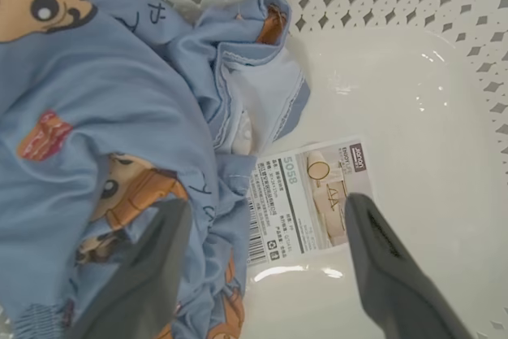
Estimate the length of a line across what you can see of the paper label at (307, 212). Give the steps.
Actual size ≈ 5.4 cm
Edge pixels: (294, 150), (316, 251)
Size in pixels = √((316 - 294)² + (251 - 150)²) = 103 px
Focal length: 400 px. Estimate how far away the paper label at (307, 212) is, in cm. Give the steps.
Distance from the camera = focal length · actual size / size in pixels = 400 · 5.4 / 103 = 21.0 cm
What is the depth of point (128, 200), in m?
0.148
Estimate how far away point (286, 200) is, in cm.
20.8
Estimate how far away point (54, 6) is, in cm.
12.2
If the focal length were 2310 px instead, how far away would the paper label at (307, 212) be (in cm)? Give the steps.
Distance from the camera = focal length · actual size / size in pixels = 2310 · 5.4 / 103 = 121.1 cm
